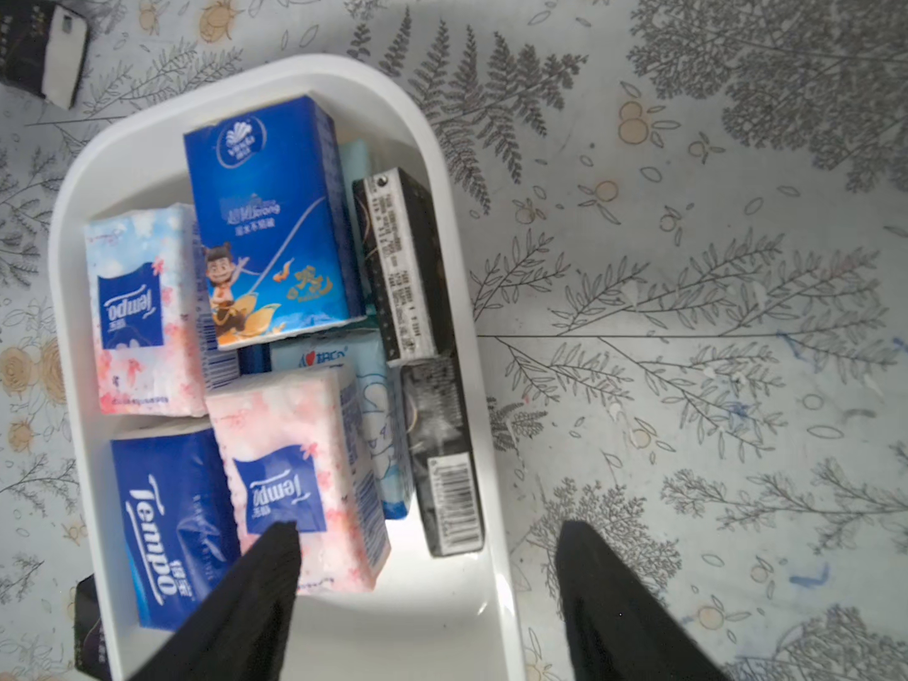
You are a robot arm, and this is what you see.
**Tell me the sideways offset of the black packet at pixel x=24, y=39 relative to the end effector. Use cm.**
From here, 21.4 centimetres left.

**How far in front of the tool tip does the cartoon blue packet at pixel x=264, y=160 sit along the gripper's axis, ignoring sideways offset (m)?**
0.087 metres forward.

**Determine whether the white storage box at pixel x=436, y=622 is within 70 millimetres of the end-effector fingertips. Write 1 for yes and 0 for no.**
0

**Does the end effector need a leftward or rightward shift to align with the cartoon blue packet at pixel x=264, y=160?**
Left, that's it.

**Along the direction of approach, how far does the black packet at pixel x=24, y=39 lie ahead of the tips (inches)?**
The black packet at pixel x=24, y=39: 7.6 inches.

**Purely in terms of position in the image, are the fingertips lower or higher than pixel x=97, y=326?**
In the image, the fingertips appear lower than pixel x=97, y=326.

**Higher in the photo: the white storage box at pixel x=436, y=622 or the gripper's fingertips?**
In the photo, the gripper's fingertips appear higher than the white storage box at pixel x=436, y=622.

